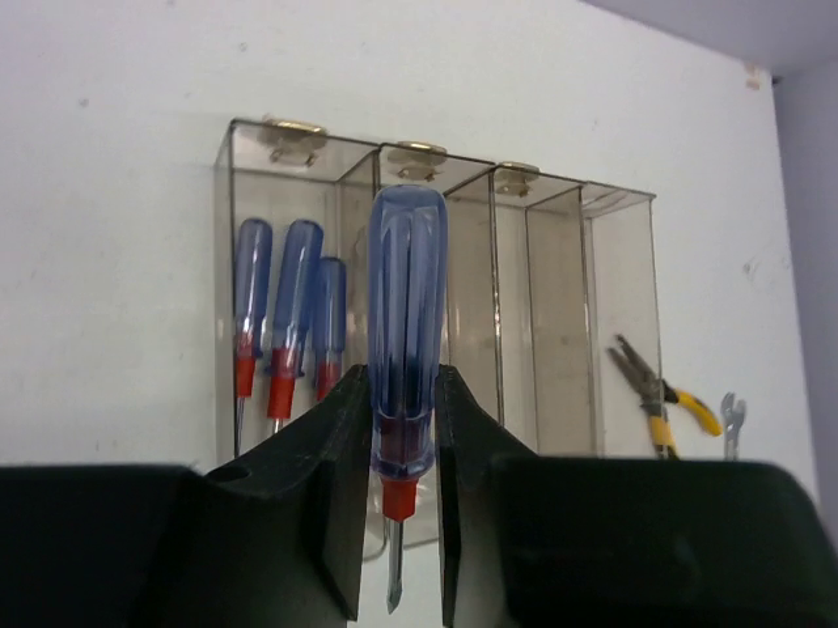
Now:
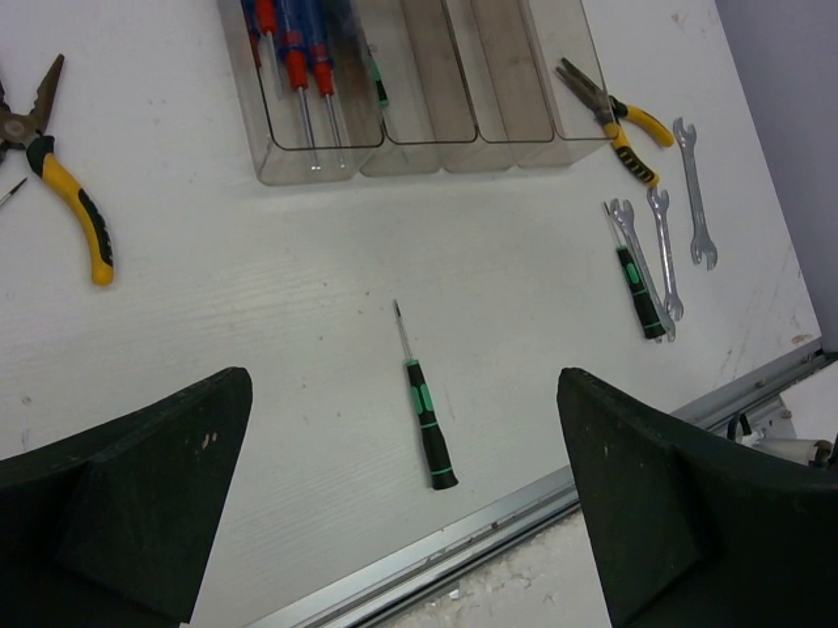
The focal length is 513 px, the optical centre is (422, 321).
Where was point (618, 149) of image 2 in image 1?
[659, 447]
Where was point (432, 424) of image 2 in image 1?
out of view
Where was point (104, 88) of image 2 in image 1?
[30, 435]
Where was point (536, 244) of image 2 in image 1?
hidden
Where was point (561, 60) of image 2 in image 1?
[617, 339]
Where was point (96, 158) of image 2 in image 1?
out of view
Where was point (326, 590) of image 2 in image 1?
out of view
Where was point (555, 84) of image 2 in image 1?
[605, 369]
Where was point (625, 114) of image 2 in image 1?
[675, 402]
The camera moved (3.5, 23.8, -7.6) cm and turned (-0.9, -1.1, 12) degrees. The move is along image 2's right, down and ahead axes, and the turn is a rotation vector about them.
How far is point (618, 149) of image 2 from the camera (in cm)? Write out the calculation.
In image 1: (659, 447)
Lens distortion: small
With the camera's turn undone = (659, 447) rotated by (0.9, 1.1, -12) degrees = (691, 386)
Shift in y = 386 - 149 = 237 px
Pixels from centre = 386 - 321 = 65 px
Depth = (focal length · move down - pixels from centre · move ahead) / shift = (513 · 23.8 - 65 · (-7.6)) / 237 = (12209.4 - (-494)) / 237 = 12703.4 / 237 = 53.6 cm
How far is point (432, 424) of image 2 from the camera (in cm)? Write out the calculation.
In image 1: out of view, so can't triangulate
Depth ≈ 37.7 cm
